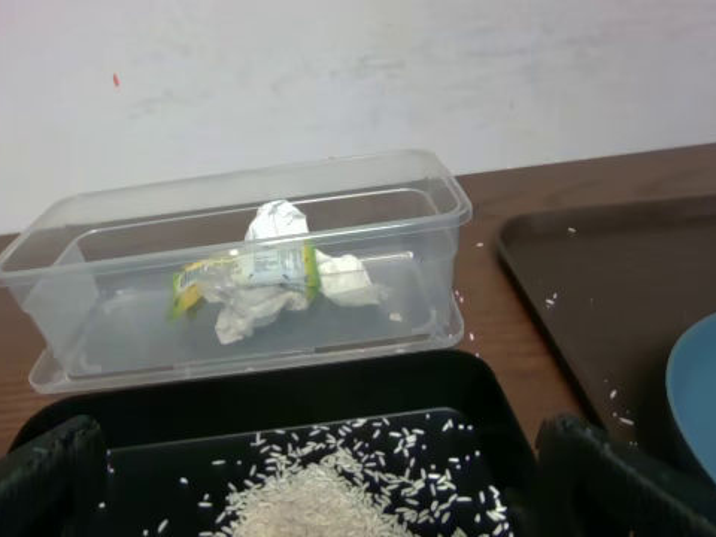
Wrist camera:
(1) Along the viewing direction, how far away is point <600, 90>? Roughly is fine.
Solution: About 59 centimetres.
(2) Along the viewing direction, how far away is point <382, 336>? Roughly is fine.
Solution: About 36 centimetres.
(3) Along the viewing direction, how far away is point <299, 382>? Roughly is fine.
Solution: About 29 centimetres.
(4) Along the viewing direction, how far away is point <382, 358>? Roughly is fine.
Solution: About 29 centimetres.
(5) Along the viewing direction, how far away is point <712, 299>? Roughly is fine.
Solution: About 38 centimetres.
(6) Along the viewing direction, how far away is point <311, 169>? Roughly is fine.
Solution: About 41 centimetres.
